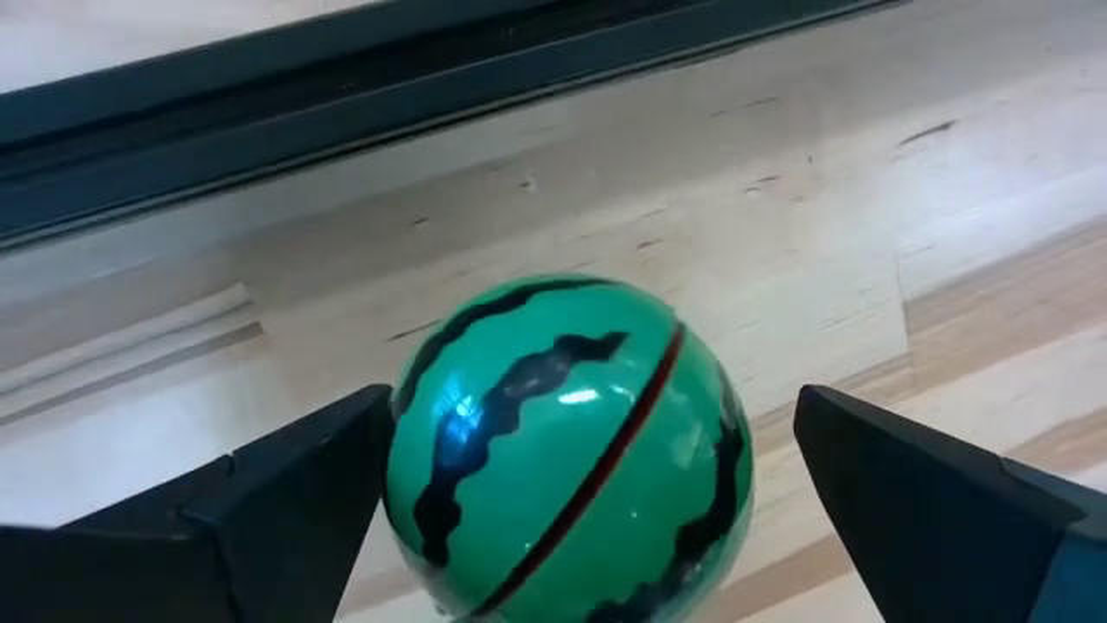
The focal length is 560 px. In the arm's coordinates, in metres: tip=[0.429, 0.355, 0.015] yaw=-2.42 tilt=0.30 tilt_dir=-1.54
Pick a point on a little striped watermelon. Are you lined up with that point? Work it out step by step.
Little striped watermelon: at (569, 449)
Spot straight below the gripper: (609, 414)
Error right in the picture ≈ -0.014 m
Error up in the picture ≈ 0.005 m (measured parallel to the ground, though from here the point appears below the landing spot)
Picture right, in the arm's axes = (cos(yaw), sin(yaw)) = (cos(-2.42), sin(-2.42)) = (-0.751, -0.661)
Picture up, in the arm's axes = (-sin(yaw), cos(yaw)) = (0.661, -0.751)
Move = error right · picture right + error up · picture up = -0.014 · (-0.751, -0.661) + 0.005 · (0.661, -0.751) = (0.014, 0.005) m
New position = tip + move = (0.429, 0.355) + (0.014, 0.005) = (0.443, 0.360) m
Distance to move = √(0.014² + 0.005²) = 0.015 m
Lined up (within 0.02 m)? 0.015 < 0.02, so yes
